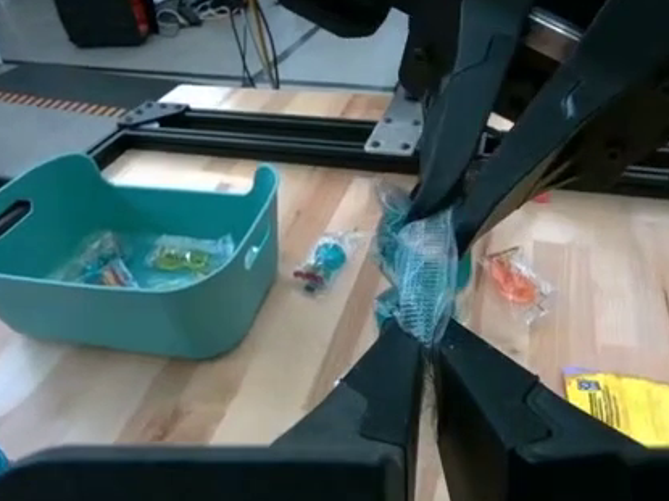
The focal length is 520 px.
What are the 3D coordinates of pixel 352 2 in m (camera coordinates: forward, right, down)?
(0.181, 0.006, -0.086)

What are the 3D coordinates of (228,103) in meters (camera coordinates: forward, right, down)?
(0.662, -0.131, -0.183)

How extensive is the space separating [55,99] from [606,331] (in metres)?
3.330

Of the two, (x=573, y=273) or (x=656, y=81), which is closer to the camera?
(x=656, y=81)

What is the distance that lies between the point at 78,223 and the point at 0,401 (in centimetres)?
15.5

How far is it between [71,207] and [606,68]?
16.75 inches

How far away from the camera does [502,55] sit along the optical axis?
4.66 inches

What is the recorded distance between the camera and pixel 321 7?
178 millimetres

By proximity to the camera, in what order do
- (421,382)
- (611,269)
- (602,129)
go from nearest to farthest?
(421,382)
(602,129)
(611,269)

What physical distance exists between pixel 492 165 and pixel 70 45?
4.355 meters

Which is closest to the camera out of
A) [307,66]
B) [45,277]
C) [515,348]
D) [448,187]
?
[448,187]

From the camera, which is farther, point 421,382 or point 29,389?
point 29,389

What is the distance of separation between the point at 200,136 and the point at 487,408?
0.562 meters

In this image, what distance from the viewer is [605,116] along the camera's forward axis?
0.134 meters

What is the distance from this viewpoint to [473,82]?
0.115m

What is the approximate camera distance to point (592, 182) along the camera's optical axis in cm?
15.4

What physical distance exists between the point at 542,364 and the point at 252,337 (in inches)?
7.64

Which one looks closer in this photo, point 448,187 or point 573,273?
point 448,187

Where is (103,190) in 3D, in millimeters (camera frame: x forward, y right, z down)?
(448, -190, -50)

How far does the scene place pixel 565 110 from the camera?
11.3 cm

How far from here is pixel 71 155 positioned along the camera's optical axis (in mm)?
432

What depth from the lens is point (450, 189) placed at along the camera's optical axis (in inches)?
4.18

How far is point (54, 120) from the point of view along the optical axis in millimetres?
2813
